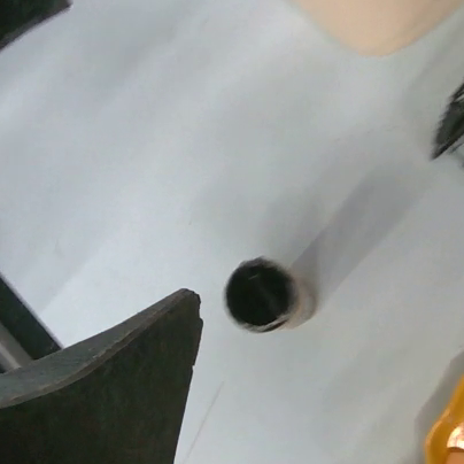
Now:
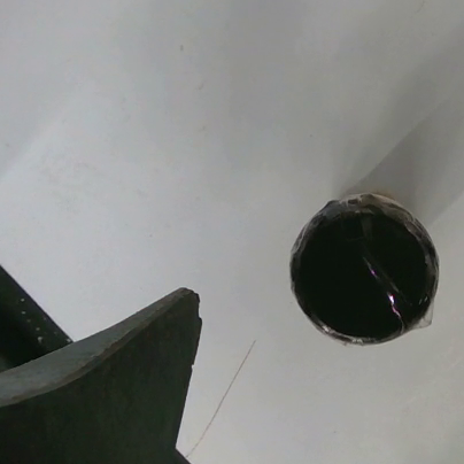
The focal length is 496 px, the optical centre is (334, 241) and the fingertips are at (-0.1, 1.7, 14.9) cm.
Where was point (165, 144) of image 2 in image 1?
[167, 257]
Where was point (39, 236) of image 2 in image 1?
[85, 320]
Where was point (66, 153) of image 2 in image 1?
[106, 266]
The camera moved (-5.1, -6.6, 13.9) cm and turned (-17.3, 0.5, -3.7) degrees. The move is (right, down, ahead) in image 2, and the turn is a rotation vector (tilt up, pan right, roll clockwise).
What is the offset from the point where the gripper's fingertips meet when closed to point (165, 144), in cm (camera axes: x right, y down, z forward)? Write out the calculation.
In image 1: (167, 257)
Lens distortion: small
Corrected for the turn = (167, 257) rotated by (17.3, -0.5, 3.7) degrees = (160, 92)
Parallax in y = 92 − 144 = -52 px
Pixels from centre = 92 − 241 = -149 px
Depth = (focal length × move down − pixels from centre × move ahead) ÷ parallax = (496 × (-6.6) − (-149) × 13.9) ÷ (-52) = (-3273.6 − (-2071.1)) ÷ (-52) = -1202.5 ÷ (-52) = 23.1 cm
Right of the camera = (x − centre x) × depth ÷ focal length = (165 − 334) × 23.1 ÷ 496 = -7.9 cm
Down from the camera = (y − centre y) × depth ÷ focal length = (144 − 241) × 23.1 ÷ 496 = -4.5 cm
From the fingertips = (right, down, depth) − fingertips = (-7.9, -4.5, 23.1) − (-0.1, 1.7, 14.9) = (-7.8, -6.2, 8.2) cm
Would the fingertips close on that exact spot? no
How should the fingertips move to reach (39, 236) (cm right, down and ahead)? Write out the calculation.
In image 1: (85, 320)
Lens distortion: small
Corrected for the turn = (85, 320) rotated by (17.3, -0.5, 3.7) degrees = (79, 153)
Parallax in y = 153 − 236 = -83 px
Pixels from centre = 153 − 241 = -88 px
Depth = (focal length × move down − pixels from centre × move ahead) ÷ parallax = (496 × (-6.6) − (-88) × 13.9) ÷ (-83) = (-3273.6 − (-1223.2)) ÷ (-83) = -2050.4 ÷ (-83) = 24.7 cm
Right of the camera ≈ -14.9 cm
Down from the camera ≈ -0.3 cm
From the fingertips = (right, down, depth) − fingertips = (-14.9, -0.3, 24.7) − (-0.1, 1.7, 14.9) = (-14.8, -2.0, 9.8) cm
Would the fingertips close on that exact spot? no
